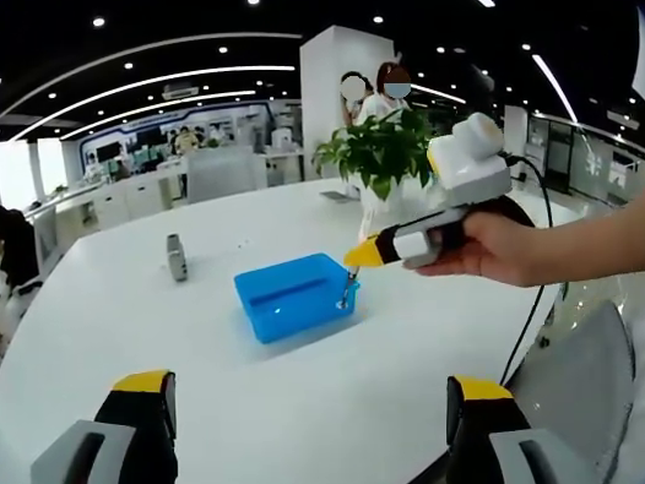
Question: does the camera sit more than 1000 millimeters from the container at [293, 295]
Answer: No

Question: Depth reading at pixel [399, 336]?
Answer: 345 millimeters

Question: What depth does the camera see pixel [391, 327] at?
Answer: 361 millimeters

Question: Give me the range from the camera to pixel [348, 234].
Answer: 677 millimeters

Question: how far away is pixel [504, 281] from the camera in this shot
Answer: 201 millimeters

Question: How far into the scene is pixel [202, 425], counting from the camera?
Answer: 212 millimeters

